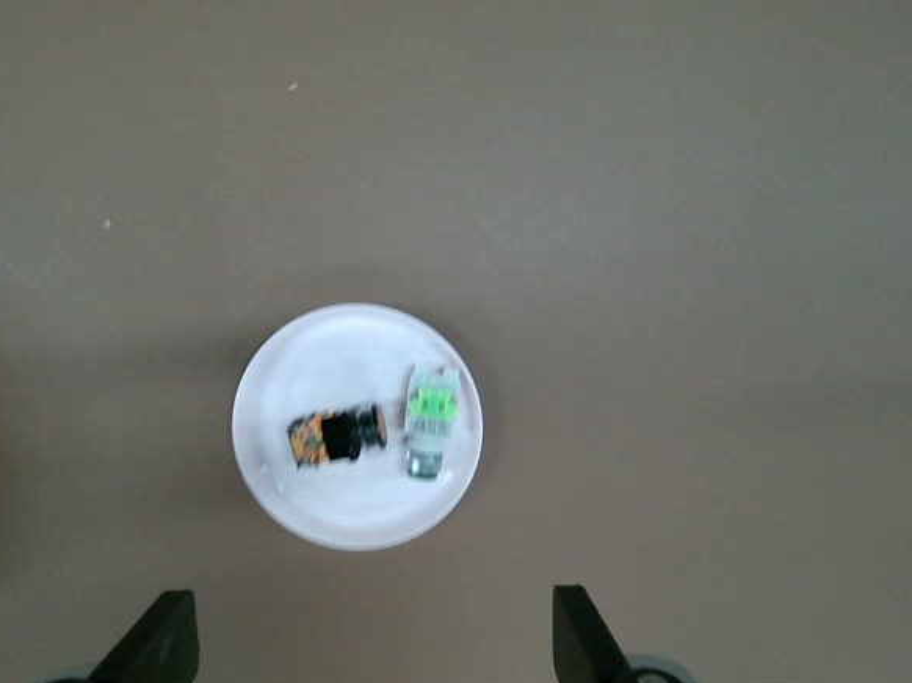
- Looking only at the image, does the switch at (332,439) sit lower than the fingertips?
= No.
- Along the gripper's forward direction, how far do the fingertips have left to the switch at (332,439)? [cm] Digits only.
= 27.0
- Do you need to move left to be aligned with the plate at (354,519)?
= Yes.
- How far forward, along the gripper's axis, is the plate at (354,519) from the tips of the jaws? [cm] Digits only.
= 29.9
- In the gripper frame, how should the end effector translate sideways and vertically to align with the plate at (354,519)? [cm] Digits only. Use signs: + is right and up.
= -3.2, -8.5
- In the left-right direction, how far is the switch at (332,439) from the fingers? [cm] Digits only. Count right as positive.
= -4.4
